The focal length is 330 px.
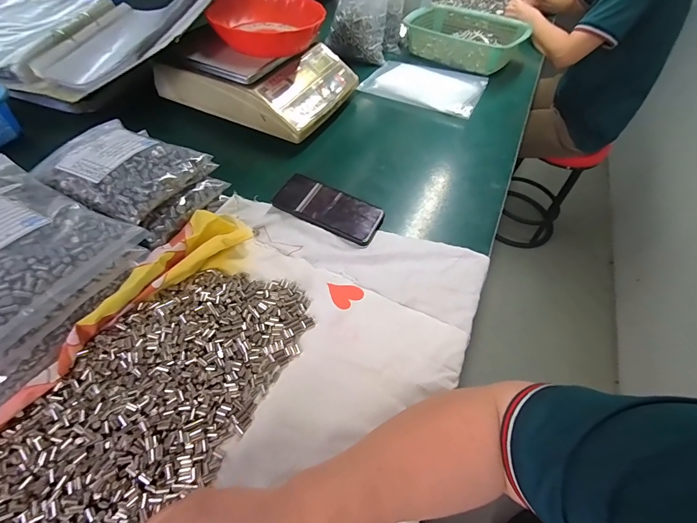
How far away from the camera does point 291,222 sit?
1.598 ft

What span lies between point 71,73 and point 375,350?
0.77 metres

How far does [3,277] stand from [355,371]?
33.3 centimetres

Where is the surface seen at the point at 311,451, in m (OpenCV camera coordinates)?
(-0.035, 0.177, 0.306)

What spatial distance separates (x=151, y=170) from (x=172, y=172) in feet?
0.08

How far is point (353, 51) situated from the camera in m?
0.83

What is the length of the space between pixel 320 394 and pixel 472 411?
14.9 centimetres

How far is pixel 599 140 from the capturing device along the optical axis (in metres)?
1.08

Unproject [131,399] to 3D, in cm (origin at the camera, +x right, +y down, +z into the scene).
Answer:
(-20.5, 13.0, 30.8)

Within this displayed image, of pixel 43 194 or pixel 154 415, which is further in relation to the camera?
pixel 43 194

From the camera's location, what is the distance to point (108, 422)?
0.29 meters

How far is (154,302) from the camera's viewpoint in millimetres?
384

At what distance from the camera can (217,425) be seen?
0.32m

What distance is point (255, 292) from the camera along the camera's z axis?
412 millimetres

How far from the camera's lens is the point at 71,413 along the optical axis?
300 millimetres

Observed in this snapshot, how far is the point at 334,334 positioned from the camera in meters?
0.38

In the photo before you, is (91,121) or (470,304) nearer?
(470,304)

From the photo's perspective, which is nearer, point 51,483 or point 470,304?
point 51,483

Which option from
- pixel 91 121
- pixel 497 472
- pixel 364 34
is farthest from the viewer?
pixel 364 34

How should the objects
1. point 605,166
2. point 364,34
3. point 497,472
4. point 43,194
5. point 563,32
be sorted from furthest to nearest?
point 605,166
point 563,32
point 364,34
point 43,194
point 497,472

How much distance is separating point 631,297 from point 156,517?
1.56m

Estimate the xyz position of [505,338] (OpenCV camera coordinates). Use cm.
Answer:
(58.5, 28.9, 121.8)

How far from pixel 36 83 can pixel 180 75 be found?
10.70 inches
